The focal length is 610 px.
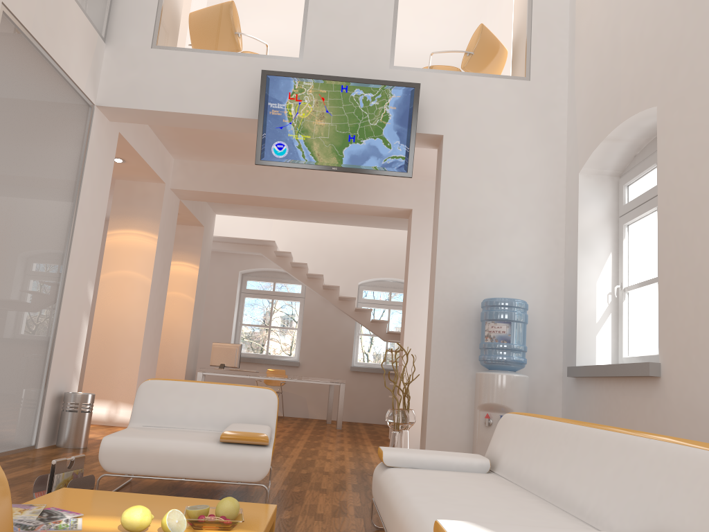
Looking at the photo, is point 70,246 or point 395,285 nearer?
point 70,246

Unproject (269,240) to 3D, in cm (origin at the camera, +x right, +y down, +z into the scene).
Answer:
(-164, -50, 1188)

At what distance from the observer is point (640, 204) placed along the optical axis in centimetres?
473

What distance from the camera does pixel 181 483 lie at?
400 centimetres

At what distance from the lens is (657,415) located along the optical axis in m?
3.59

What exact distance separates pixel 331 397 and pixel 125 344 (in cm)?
408

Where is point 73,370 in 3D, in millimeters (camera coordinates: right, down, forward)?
(-2533, 944, 5526)

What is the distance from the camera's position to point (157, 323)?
789 centimetres

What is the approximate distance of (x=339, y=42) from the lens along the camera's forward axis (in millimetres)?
5696

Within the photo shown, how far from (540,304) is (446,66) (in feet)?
7.68

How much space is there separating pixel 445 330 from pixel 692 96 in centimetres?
257

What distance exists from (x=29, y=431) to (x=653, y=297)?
16.8 ft

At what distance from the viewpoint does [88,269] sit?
5686 millimetres

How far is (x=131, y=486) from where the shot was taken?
3.78 meters

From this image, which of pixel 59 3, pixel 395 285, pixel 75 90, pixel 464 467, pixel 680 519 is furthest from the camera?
pixel 395 285

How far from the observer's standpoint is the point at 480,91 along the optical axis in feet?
18.5

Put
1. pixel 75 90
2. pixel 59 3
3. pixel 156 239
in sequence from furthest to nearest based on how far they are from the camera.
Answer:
pixel 156 239 → pixel 75 90 → pixel 59 3

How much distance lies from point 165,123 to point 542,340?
398cm

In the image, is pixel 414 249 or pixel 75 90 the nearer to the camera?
pixel 75 90

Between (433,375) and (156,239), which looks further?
(156,239)

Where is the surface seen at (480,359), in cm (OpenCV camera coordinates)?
(101, 75, 490)

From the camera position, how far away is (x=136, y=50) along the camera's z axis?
5639 millimetres

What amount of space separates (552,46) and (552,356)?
9.43ft
